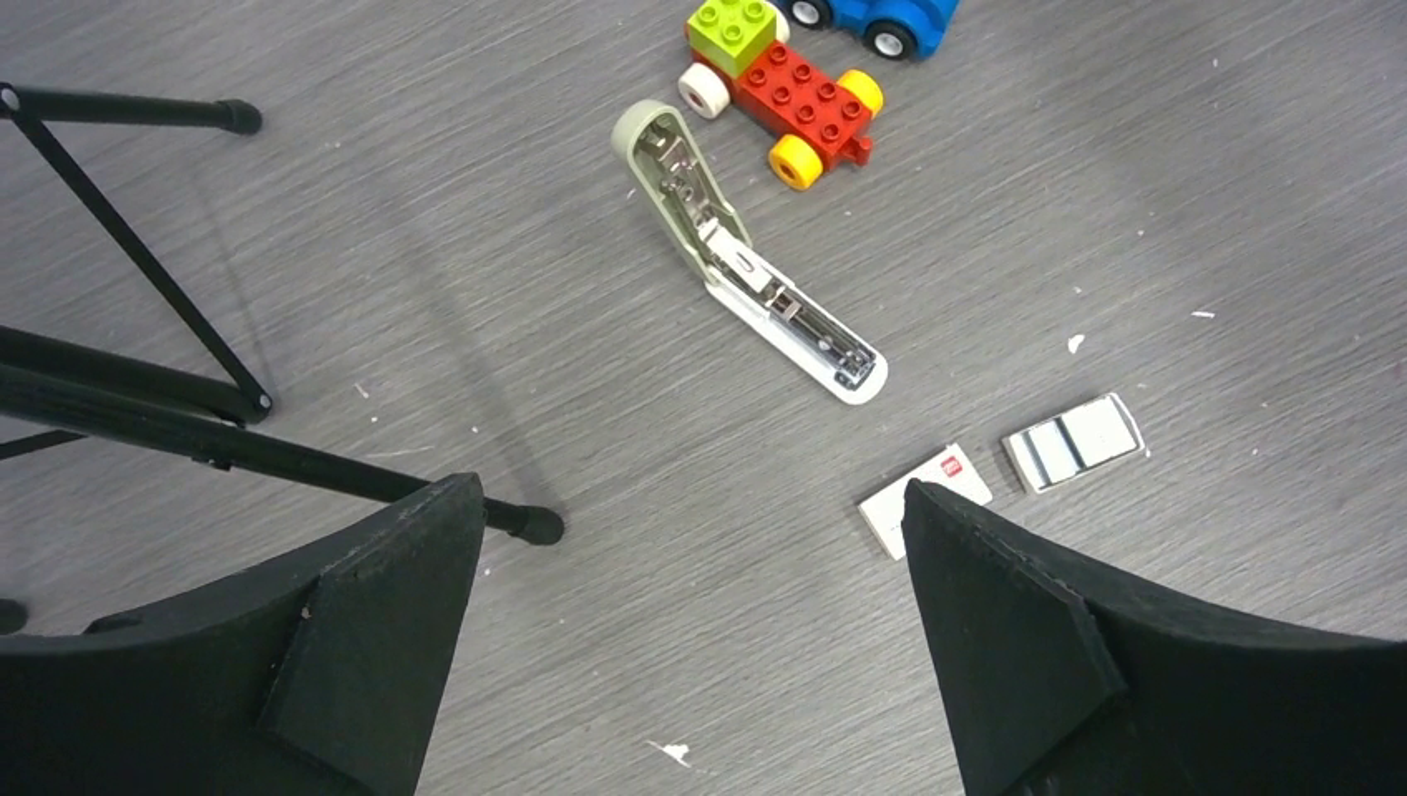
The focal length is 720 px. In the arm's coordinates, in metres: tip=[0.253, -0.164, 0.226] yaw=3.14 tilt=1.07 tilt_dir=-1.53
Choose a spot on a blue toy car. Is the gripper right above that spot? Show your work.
Blue toy car: at (896, 42)
Spot straight below the gripper: (729, 521)
Gap right in the picture ≈ 0.091 m
Gap up in the picture ≈ 0.246 m
Picture right, in the arm's axes = (cos(yaw), sin(yaw)) = (cos(3.14), sin(3.14)) = (-1.000, 0.002)
Picture up, in the arm's axes = (-sin(yaw), cos(yaw)) = (-0.002, -1.000)
Move = gap right × picture right + gap up × picture up = 0.091 × (-1.000, 0.002) + 0.246 × (-0.002, -1.000) = (-0.091, -0.246) m
Goal = tip + move = (0.253, -0.164) + (-0.091, -0.246) = (0.162, -0.410) m
Distance to move = √((-0.091)² + (-0.246)²) = 0.262 m
Lined up (within 0.02 m)? 0.262 ≥ 0.02, so no
